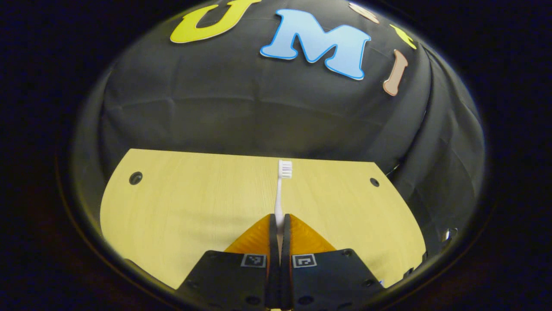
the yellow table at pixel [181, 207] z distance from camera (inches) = 11
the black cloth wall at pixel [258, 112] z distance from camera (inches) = 19
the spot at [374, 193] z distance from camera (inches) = 18
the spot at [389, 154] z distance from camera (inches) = 28
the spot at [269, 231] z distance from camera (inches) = 4
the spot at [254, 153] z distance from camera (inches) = 23
